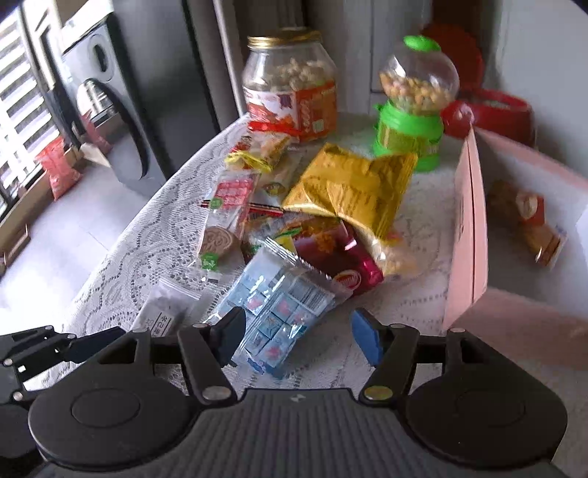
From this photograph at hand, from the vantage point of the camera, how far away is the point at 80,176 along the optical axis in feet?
4.735

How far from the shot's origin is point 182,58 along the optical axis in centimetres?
48.0

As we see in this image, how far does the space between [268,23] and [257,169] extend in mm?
428

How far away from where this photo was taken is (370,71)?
1.847 feet

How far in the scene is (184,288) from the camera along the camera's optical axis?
21.6 cm

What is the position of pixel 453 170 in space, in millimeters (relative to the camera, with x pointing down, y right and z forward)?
(-93, 189, 282)

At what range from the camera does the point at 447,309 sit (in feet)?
0.593

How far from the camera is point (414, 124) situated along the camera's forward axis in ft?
0.855

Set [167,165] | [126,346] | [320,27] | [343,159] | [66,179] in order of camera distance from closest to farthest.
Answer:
[126,346], [343,159], [320,27], [167,165], [66,179]

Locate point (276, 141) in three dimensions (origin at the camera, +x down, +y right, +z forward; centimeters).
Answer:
(-11.8, -2.1, 28.9)

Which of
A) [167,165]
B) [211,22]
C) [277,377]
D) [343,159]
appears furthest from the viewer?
[167,165]

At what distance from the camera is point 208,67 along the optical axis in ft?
1.629

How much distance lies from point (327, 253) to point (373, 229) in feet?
0.131

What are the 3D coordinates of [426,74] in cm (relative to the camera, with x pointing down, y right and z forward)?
(-17.9, 13.5, 21.9)

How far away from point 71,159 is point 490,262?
7.211 feet

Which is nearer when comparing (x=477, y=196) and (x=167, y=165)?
(x=477, y=196)

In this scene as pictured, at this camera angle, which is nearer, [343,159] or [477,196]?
[477,196]

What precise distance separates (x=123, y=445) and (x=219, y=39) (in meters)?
0.651

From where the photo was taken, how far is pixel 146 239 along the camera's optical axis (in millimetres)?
255

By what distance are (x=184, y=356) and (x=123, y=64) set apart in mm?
861

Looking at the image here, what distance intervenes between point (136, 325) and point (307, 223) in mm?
171

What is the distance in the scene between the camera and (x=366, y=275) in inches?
7.86

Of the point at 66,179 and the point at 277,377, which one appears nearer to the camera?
the point at 277,377
